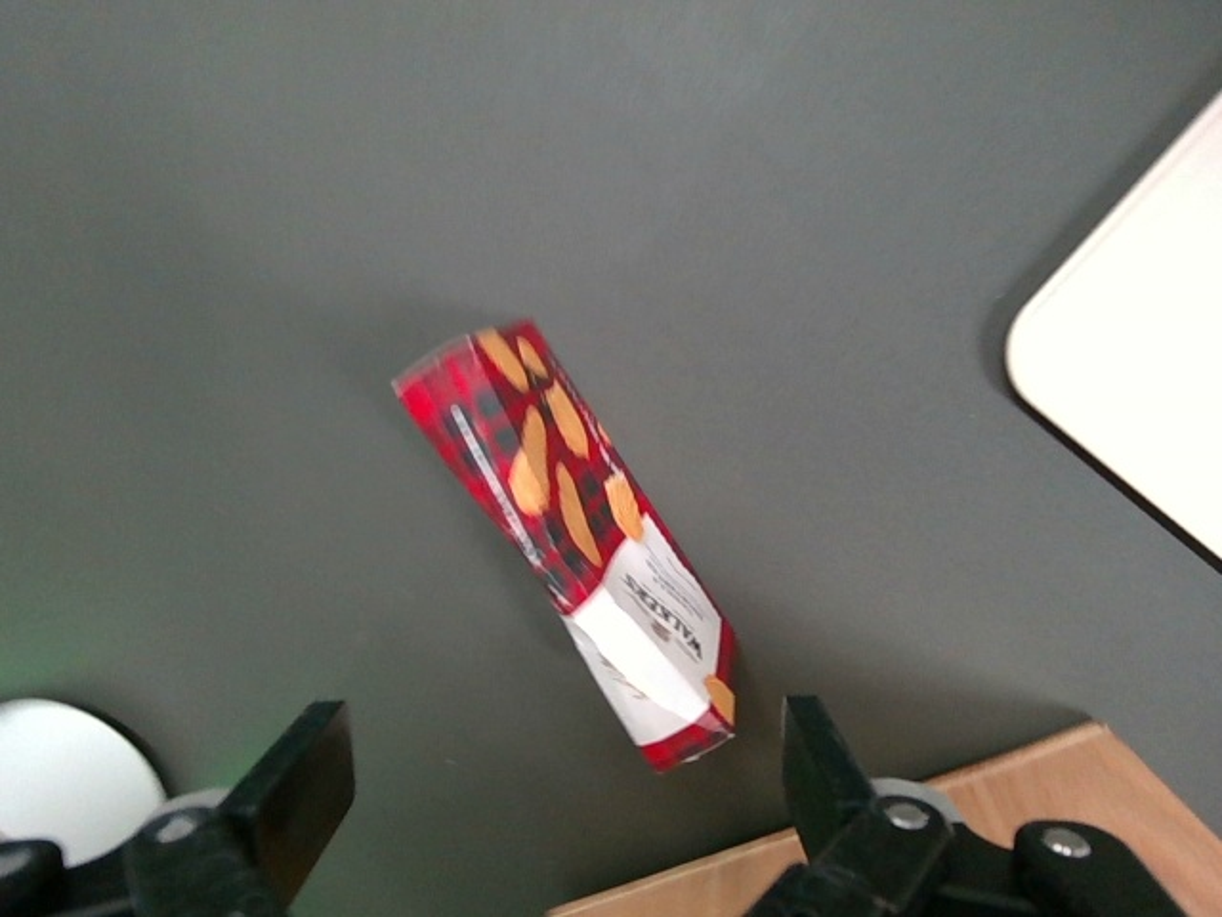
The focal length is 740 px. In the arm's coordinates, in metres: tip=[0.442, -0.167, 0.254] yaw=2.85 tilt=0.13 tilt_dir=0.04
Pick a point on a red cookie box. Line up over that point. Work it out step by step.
Red cookie box: pixel (573, 554)
Where the gripper would land: (646, 471)
Offset right in the picture ≈ -0.023 m
Offset up in the picture ≈ -0.016 m
Picture right, in the arm's axes = (cos(yaw), sin(yaw)) = (cos(2.85), sin(2.85)) = (-0.958, 0.287)
Picture up, in the arm's axes = (-sin(yaw), cos(yaw)) = (-0.287, -0.958)
Move = offset right · picture right + offset up · picture up = -0.023 · (-0.958, 0.287) + (-0.016) · (-0.287, -0.958) = (0.027, 0.009) m
Target = tip + move = (0.442, -0.167) + (0.027, 0.009) = (0.469, -0.158) m
Length of the move = √(0.027² + 0.009²) = 0.028 m
Lined up before the move (within 0.02 m)? 0.028 ≥ 0.02, so no
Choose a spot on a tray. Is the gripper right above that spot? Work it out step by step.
Tray: pixel (1146, 365)
Where the gripper would land: (646, 471)
Offset right in the picture ≈ 0.247 m
Offset up in the picture ≈ 0.057 m
Picture right, in the arm's axes = (cos(yaw), sin(yaw)) = (cos(2.85), sin(2.85)) = (-0.958, 0.287)
Picture up, in the arm's axes = (-sin(yaw), cos(yaw)) = (-0.287, -0.958)
Move = offset right · picture right + offset up · picture up = 0.247 · (-0.958, 0.287) + 0.057 · (-0.287, -0.958) = (-0.253, 0.016) m
Target = tip + move = (0.442, -0.167) + (-0.253, 0.016) = (0.189, -0.151) m
Length of the move = √((-0.253)² + 0.016²) = 0.254 m
Lined up (within 0.02 m)? 0.254 ≥ 0.02, so no
